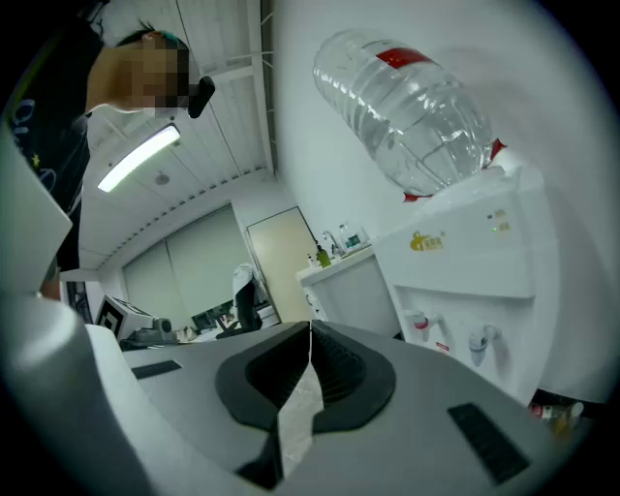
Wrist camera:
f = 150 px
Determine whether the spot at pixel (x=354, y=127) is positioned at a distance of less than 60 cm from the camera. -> yes
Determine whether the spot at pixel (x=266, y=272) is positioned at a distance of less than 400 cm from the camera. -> yes
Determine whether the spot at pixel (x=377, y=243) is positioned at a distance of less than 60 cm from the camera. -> yes
